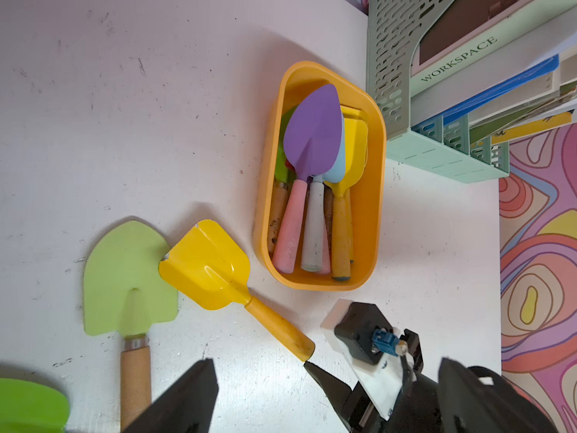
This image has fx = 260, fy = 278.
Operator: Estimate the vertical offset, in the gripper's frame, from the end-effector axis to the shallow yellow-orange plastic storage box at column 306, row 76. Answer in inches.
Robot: up by 3.8 inches
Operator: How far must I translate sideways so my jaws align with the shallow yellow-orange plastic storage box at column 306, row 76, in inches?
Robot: left by 0.9 inches
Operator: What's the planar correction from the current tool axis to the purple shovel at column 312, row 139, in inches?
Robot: left by 0.6 inches and up by 1.3 inches
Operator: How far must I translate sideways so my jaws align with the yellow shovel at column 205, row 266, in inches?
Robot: left by 5.1 inches
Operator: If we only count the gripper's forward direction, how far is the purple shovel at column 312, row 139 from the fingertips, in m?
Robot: 0.271 metres
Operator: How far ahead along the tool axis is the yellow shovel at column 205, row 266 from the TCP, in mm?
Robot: 173 millimetres
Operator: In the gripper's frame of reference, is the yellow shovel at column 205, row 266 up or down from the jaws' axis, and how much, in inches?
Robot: down by 3.0 inches
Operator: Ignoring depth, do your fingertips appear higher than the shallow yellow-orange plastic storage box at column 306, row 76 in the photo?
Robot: no
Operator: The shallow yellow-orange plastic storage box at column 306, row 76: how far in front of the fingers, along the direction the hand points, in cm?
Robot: 29.6 centimetres
